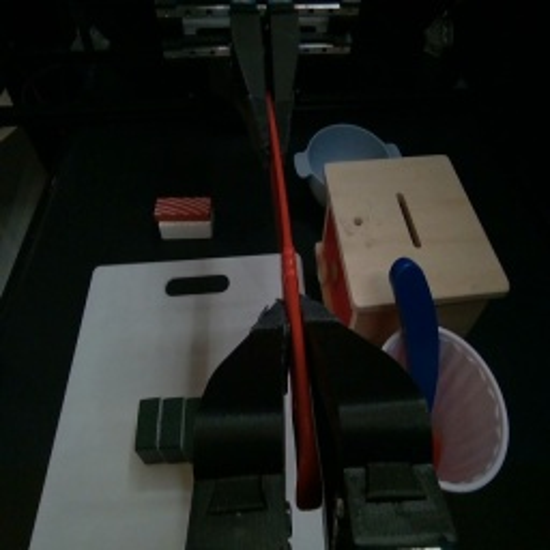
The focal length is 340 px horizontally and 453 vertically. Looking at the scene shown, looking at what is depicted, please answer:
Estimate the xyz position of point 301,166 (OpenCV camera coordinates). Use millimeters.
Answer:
(36, -119, 486)

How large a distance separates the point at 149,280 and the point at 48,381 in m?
0.135

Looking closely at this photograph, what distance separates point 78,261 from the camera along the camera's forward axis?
43.9 cm

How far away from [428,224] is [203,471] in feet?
1.020

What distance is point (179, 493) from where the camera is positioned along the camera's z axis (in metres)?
0.315

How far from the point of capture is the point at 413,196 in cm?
34.5

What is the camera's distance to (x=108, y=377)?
36.6 cm

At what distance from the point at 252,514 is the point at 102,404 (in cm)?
34.3

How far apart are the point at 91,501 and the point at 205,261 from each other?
0.762ft

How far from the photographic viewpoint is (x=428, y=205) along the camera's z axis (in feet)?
1.114

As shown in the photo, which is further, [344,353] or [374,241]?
[374,241]

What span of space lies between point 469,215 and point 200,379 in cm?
30.7

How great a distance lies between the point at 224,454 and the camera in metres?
0.071

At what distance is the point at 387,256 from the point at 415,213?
5.6 cm

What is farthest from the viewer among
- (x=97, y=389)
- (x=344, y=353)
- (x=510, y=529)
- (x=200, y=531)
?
(x=97, y=389)

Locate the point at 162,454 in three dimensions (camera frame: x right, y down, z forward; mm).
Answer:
(-107, 124, 310)

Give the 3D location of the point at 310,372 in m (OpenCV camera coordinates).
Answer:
(0.011, 0.023, 0.109)

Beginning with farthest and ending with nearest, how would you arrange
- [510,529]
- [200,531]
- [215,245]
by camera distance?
1. [215,245]
2. [510,529]
3. [200,531]

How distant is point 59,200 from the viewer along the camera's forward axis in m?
0.488

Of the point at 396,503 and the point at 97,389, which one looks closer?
the point at 396,503

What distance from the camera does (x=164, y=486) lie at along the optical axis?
0.318 metres

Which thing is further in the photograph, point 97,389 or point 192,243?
point 192,243

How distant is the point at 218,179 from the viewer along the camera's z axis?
0.520 m
